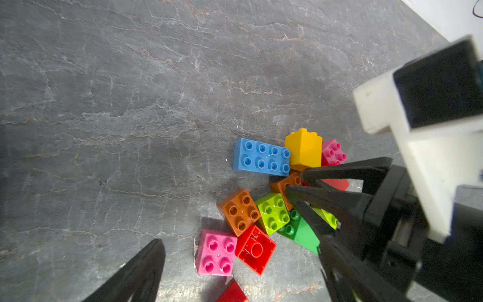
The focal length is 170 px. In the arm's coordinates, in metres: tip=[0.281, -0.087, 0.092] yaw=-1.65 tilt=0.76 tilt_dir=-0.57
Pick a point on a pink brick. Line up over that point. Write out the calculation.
Pink brick: at (215, 257)
Where the gripper would land: (205, 220)
Error right in the image: about 0.005 m
Error up in the image: about -0.027 m
Image right, in the arm's axes = (cos(yaw), sin(yaw)) = (cos(-1.65), sin(-1.65)) = (-0.079, -0.997)
Image up, in the arm's axes = (-sin(yaw), cos(yaw)) = (0.997, -0.079)
Move = error right * image right + error up * image up = 0.005 * (-0.079, -0.997) + (-0.027) * (0.997, -0.079) = (-0.027, -0.003) m
Goal = tip + move = (0.281, -0.087) + (-0.027, -0.003) = (0.254, -0.090) m
Length of the move = sqrt((-0.027)^2 + (-0.003)^2) = 0.027 m
Lined up before the move (within 0.02 m)? 0.027 >= 0.02, so no
